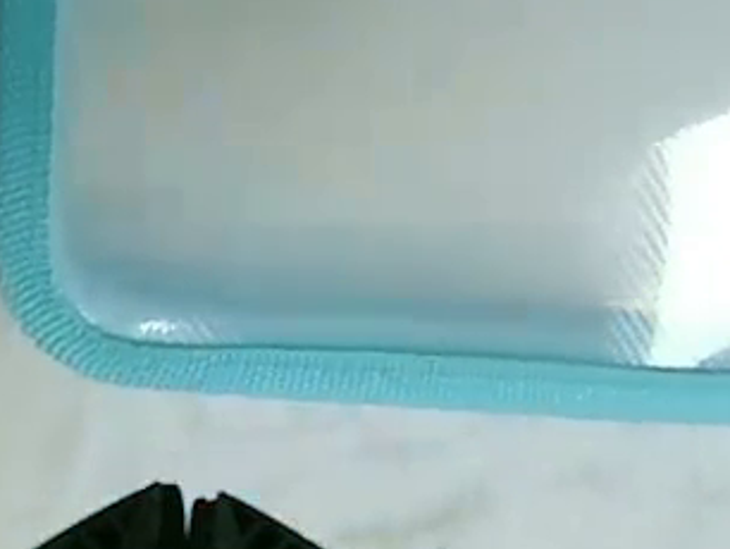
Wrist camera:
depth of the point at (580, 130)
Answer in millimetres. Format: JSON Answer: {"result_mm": 189}
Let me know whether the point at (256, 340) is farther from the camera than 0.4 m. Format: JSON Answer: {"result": false}
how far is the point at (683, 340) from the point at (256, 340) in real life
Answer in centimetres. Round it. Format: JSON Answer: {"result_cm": 8}
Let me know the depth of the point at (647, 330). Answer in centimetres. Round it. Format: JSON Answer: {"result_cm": 20}
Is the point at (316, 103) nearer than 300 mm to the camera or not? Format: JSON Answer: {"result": true}
